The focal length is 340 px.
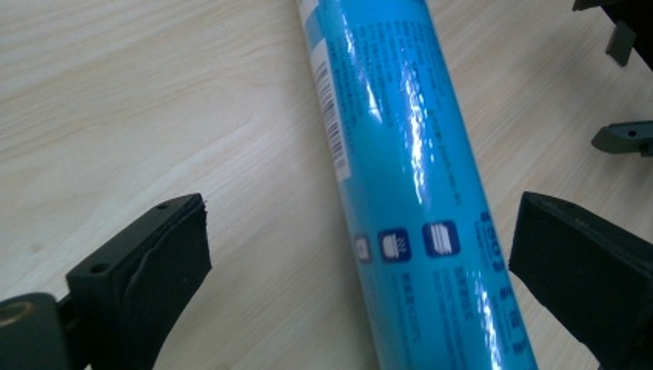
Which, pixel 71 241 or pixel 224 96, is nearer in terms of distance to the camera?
pixel 71 241

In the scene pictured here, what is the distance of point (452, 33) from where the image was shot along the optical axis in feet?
0.72

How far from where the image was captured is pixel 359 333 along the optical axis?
155 mm

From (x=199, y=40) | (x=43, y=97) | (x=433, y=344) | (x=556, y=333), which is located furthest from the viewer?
(x=556, y=333)

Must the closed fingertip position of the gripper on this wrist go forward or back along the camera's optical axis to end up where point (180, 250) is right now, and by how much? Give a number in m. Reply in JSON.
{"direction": "back", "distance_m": 0.036}

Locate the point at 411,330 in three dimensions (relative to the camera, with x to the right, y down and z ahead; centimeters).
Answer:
(2.9, 5.0, 11.4)

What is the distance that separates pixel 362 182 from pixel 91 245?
0.356 ft

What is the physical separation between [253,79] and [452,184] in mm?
109

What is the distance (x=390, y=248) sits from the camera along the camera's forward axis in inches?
4.69

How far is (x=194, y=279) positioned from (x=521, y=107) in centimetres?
22.8

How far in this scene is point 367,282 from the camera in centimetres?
12.7

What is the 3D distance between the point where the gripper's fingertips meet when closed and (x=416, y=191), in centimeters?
2.3

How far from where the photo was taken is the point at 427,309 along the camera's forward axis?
112mm

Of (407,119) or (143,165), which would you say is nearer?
(407,119)

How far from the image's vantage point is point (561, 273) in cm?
7.7

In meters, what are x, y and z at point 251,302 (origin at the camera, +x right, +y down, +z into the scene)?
(-0.032, 0.050, 0.143)

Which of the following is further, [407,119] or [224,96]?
[224,96]

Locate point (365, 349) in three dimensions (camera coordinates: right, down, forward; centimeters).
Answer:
(1.8, 7.6, 15.4)

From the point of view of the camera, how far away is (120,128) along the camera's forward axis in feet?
0.47

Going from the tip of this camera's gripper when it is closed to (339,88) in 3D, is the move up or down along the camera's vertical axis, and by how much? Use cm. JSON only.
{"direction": "up", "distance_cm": 4.6}

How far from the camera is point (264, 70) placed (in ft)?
0.56

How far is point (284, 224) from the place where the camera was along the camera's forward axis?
0.510ft

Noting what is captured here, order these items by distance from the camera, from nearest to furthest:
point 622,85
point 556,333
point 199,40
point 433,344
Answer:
1. point 433,344
2. point 199,40
3. point 556,333
4. point 622,85

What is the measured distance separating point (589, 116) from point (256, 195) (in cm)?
24.8

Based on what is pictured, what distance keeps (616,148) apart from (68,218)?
263 mm

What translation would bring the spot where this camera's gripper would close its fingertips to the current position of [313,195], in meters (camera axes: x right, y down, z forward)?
(-0.016, -0.003, 0.050)

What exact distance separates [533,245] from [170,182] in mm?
136
